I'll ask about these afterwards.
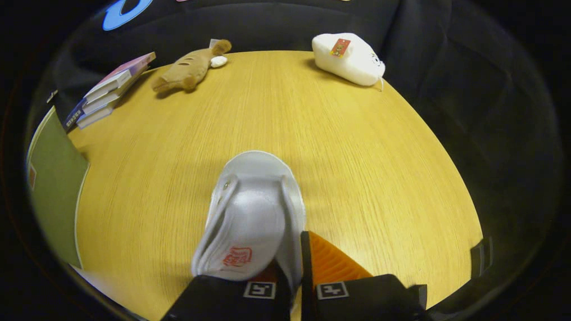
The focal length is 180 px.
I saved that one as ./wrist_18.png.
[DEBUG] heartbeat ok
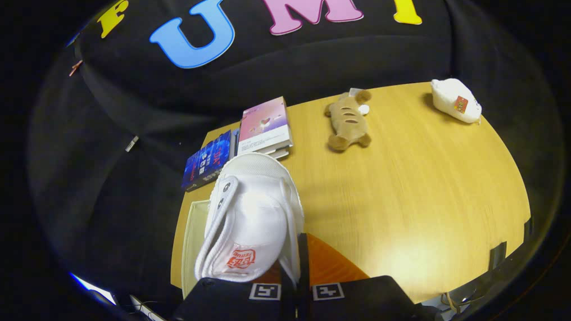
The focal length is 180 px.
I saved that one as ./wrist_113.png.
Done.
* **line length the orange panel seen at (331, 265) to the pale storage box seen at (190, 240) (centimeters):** 32.8
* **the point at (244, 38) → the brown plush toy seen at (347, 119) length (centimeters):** 47.9
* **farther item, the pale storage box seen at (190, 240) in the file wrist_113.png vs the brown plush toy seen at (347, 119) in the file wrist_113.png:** brown plush toy
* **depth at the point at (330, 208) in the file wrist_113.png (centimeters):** 41.3
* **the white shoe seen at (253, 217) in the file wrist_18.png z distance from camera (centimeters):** 15.8
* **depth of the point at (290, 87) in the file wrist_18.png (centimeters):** 35.5
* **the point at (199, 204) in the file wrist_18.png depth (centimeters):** 19.1
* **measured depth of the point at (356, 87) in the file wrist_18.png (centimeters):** 37.1
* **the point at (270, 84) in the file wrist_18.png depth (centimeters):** 36.2
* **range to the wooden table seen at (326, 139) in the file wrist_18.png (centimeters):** 25.8
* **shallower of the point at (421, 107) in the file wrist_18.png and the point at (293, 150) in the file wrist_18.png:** point at (293, 150) in the file wrist_18.png
